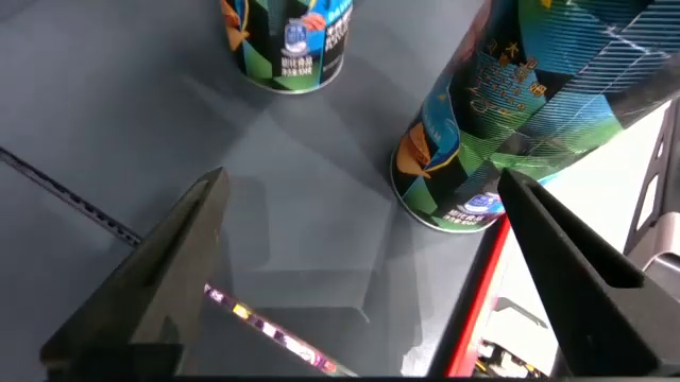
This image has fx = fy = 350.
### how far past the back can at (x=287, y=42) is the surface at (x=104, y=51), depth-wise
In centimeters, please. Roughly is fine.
About 3 cm

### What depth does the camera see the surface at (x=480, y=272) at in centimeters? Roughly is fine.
About 18 cm

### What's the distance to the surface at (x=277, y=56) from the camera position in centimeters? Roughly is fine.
About 18 cm

